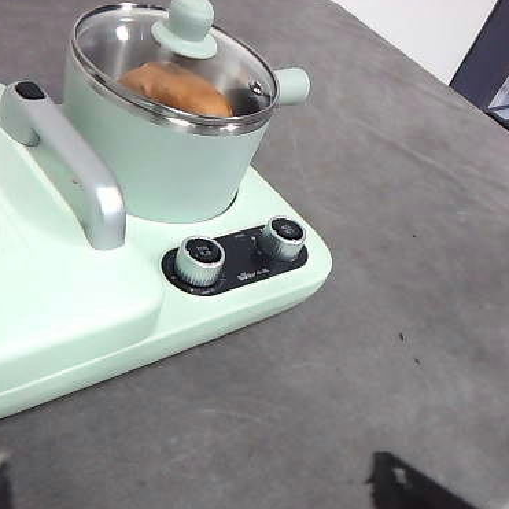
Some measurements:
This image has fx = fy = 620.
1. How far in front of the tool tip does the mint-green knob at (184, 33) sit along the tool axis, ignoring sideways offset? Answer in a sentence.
To be level with the mint-green knob at (184, 33), the gripper must still advance 37.1 cm.
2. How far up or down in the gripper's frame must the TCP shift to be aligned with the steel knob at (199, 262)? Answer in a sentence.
In the gripper's own frame, the vertical correction needed to align with the steel knob at (199, 262) is 3.8 cm down.
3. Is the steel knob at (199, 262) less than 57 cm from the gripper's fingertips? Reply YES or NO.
YES
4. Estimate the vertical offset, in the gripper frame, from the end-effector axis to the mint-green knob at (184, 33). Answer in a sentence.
The up/down move of the end effector in its own frame that lines it up with the mint-green knob at (184, 33) is 10.9 cm up.
